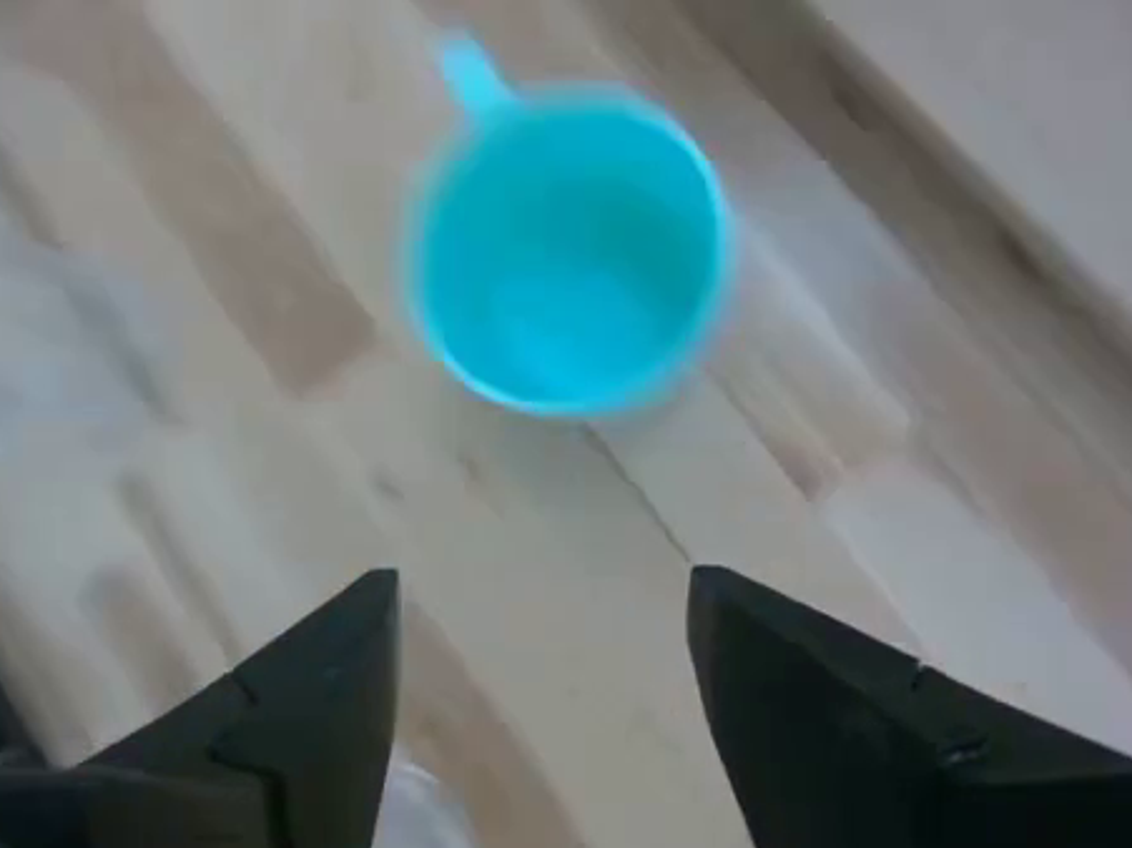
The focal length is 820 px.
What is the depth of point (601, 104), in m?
0.21
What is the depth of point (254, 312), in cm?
33.6
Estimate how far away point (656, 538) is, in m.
0.29
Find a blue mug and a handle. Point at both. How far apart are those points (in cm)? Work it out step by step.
Blue mug: at (568, 264), depth ≈ 29.1 cm
Handle: at (473, 76), depth ≈ 31.4 cm
Gap across the image ≈ 8.5 cm
Depth gap = 31.4 − 29.1 = 2.3 cm
Distance = √(gap across the image² + depth gap²) = √(8.5² + 2.3²) = 8.8 cm
